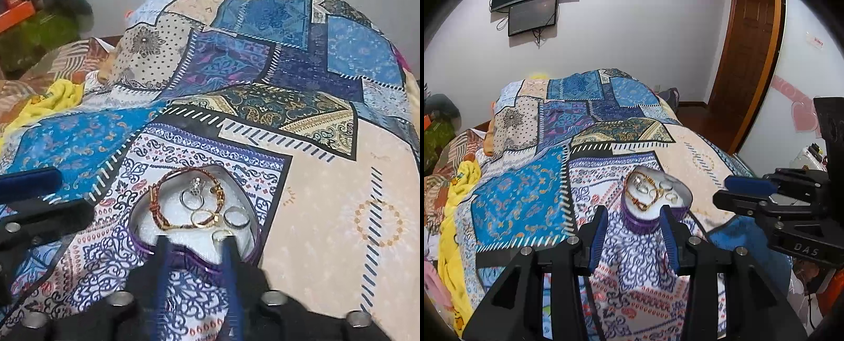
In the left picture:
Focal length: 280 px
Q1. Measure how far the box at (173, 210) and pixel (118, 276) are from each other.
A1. 0.071 m

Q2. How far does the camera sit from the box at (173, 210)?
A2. 0.225 m

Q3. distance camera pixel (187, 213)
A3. 0.226 m

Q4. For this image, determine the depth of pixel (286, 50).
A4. 0.602 m

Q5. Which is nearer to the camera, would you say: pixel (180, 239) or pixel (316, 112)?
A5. Pixel (180, 239)

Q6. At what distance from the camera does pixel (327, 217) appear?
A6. 0.245 m

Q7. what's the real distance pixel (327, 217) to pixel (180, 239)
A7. 0.139 m

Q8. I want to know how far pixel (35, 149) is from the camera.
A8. 0.340 m

